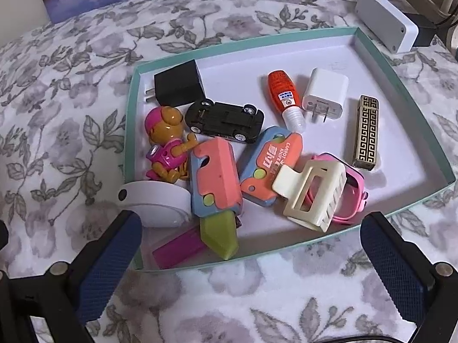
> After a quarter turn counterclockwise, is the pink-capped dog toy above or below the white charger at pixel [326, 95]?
below
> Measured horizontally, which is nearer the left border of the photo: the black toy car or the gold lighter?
the black toy car
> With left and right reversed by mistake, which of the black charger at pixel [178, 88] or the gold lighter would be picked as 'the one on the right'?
the black charger
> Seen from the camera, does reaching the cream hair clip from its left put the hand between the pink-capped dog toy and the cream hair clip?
yes
